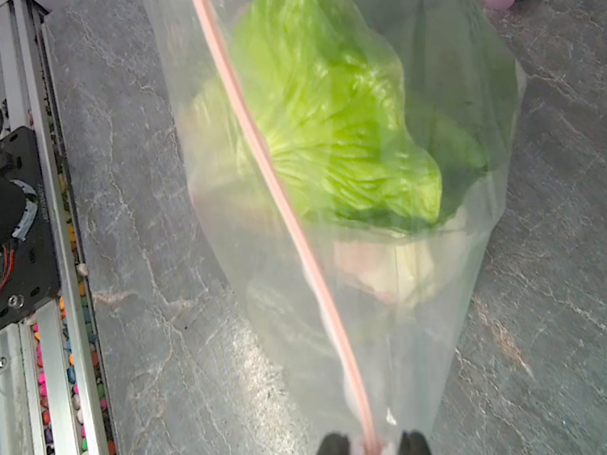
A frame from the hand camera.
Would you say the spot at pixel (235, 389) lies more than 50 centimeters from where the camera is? No
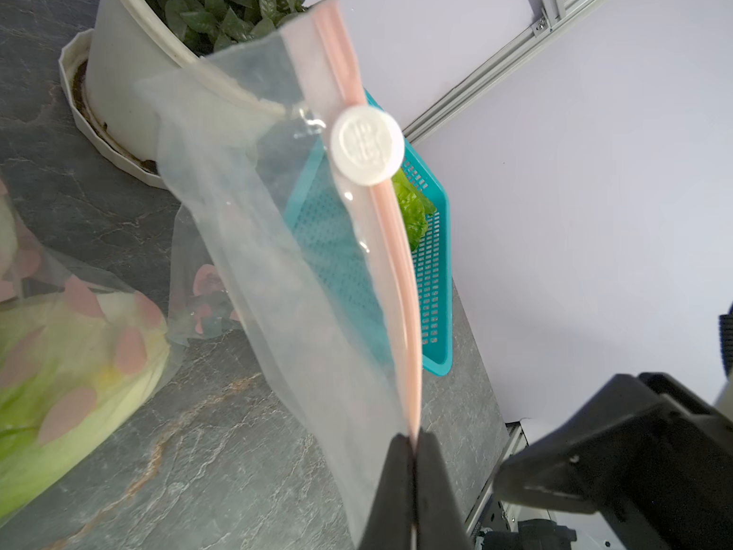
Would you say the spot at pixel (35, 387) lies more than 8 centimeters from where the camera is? Yes
